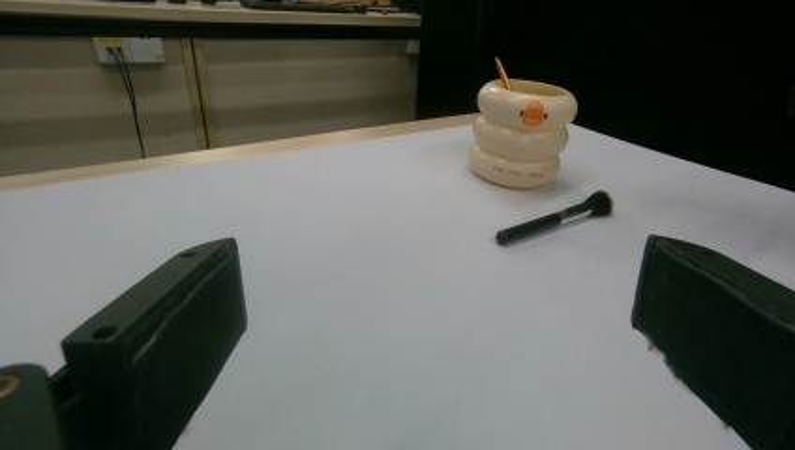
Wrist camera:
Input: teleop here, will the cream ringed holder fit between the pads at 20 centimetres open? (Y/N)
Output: Y
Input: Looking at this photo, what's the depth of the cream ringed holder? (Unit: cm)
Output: 40.7 centimetres
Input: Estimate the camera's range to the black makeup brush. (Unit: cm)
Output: 36.5 centimetres
